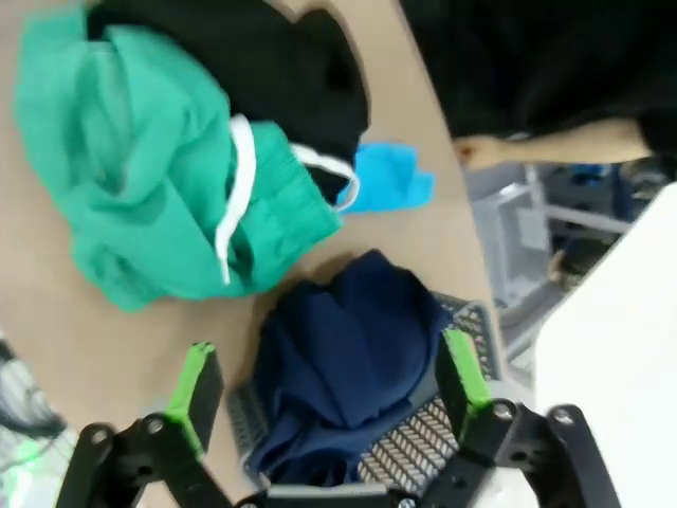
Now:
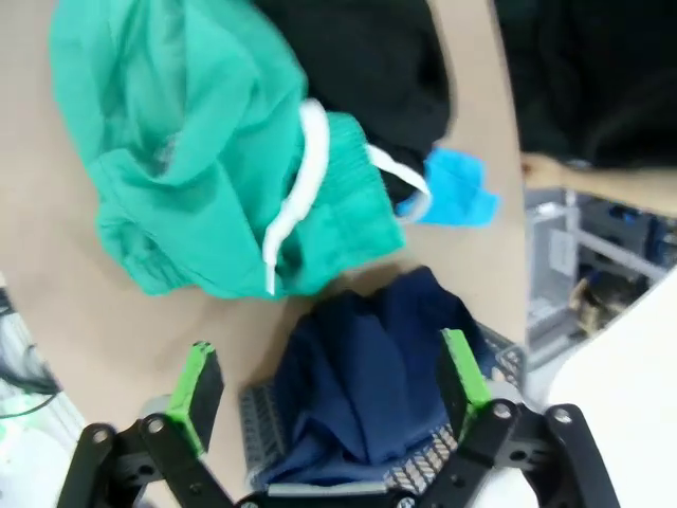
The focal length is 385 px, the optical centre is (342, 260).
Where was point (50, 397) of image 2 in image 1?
[54, 437]
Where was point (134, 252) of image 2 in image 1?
[110, 274]
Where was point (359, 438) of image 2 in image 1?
[332, 406]
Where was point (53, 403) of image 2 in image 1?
[57, 442]
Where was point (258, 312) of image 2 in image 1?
[230, 316]
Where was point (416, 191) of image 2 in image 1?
[346, 179]
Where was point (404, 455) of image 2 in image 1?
[380, 417]
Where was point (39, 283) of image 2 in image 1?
[31, 319]
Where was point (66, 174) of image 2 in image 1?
[43, 216]
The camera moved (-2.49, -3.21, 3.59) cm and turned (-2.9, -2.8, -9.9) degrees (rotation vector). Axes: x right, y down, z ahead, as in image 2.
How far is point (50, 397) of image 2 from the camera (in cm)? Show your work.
Same point in image 1: (54, 437)
Lens distortion: too large to triangulate
Depth ≈ 43.7 cm
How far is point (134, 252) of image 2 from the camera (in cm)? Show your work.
Same point in image 1: (110, 274)
Lens distortion: too large to triangulate
Depth ≈ 27.9 cm
